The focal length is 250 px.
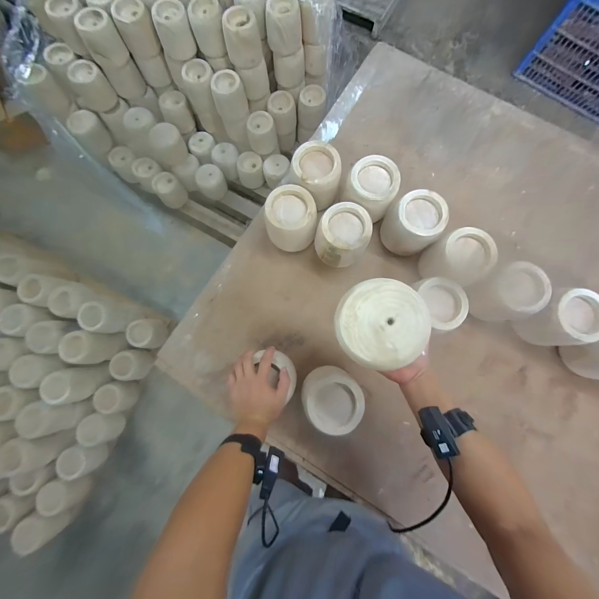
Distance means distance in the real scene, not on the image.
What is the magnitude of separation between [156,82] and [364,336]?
141.3cm

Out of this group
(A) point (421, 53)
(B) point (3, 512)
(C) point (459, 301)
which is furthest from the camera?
(A) point (421, 53)

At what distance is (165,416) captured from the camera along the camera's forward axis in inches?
48.89

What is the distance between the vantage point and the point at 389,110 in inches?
30.80

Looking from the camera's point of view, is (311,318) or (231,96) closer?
(311,318)

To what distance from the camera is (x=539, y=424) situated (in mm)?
640

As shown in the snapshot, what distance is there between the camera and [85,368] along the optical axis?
1043mm

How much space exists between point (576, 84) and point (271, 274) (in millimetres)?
1872

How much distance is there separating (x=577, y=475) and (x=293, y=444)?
0.679m

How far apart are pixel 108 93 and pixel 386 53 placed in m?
1.113

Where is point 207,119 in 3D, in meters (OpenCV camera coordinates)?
(-0.412, -0.806, 1.132)

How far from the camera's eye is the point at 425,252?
663 millimetres

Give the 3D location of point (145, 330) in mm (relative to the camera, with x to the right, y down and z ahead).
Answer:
(-673, 134, 1105)

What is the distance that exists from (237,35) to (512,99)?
4.951 feet

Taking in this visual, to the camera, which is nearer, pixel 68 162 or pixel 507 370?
pixel 507 370

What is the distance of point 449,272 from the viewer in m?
0.618

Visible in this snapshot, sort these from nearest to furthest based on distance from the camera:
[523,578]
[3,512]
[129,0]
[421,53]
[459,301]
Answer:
[523,578] < [459,301] < [129,0] < [3,512] < [421,53]

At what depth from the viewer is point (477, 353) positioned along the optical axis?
680mm

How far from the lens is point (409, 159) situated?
2.485 feet

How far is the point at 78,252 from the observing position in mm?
1300

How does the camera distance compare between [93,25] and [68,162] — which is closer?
[93,25]

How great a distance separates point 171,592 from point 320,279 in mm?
609

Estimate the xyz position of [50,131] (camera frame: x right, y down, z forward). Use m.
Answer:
(-1.113, -0.753, 1.133)
